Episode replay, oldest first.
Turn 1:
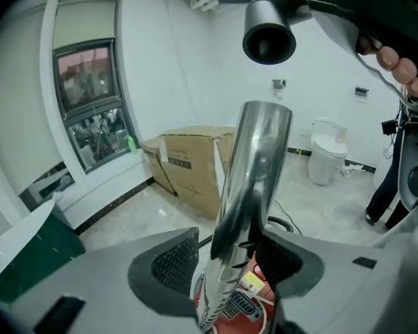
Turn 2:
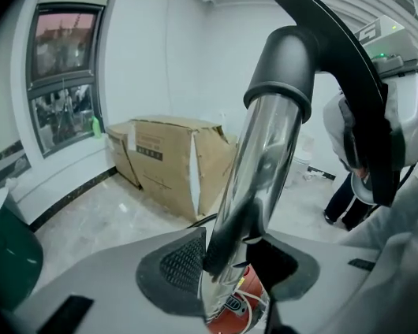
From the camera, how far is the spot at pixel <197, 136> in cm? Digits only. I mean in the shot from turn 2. 55.2
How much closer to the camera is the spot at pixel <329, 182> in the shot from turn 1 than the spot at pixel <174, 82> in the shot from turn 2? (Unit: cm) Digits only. 58.6
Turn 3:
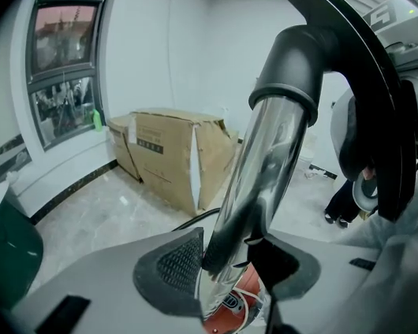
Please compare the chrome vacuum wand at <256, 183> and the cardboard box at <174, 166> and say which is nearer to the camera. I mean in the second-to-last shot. chrome vacuum wand
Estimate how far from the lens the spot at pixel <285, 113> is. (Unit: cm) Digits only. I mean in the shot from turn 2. 5.8
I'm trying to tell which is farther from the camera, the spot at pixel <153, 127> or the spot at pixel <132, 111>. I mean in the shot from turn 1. spot at pixel <153, 127>
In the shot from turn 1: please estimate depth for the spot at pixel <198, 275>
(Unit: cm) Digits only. 56.9
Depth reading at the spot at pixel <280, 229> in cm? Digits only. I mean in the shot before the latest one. 78.6
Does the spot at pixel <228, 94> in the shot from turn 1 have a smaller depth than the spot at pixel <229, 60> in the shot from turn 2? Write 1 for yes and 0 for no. 0
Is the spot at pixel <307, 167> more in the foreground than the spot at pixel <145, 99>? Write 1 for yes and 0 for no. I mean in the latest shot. 1
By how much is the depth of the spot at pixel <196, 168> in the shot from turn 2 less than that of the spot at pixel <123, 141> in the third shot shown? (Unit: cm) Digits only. 20.2
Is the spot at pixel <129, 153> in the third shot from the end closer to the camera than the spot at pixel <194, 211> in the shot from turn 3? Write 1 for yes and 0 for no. 0
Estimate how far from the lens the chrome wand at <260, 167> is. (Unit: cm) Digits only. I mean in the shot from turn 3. 6.5
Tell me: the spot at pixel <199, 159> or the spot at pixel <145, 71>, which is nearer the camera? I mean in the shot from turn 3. spot at pixel <199, 159>
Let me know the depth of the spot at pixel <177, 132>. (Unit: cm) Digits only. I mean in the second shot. 53.4
